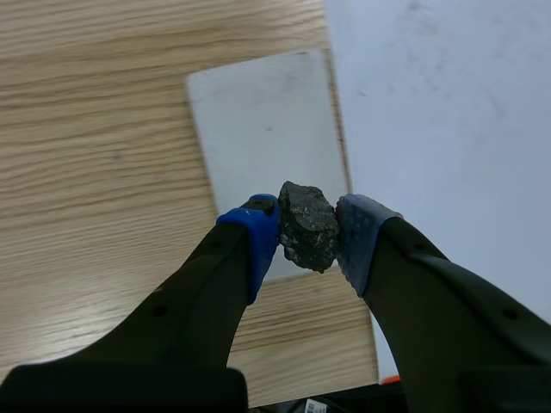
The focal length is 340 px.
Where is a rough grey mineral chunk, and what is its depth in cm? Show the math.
Position in the image: (308, 225)
Edge pixels: (307, 187), (310, 268)
Size in pixels = √((310 − 307)² + (268 − 187)²) = 81 px
True size ≈ 3.3 cm
Depth = focal length × true size / size in pixels = 340 × 3.3 / 81 = 13.9 cm
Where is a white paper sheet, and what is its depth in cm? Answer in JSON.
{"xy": [444, 79], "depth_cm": 16.4}
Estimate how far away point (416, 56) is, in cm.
16.2
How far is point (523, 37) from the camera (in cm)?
16.2
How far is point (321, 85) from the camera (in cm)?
15.9
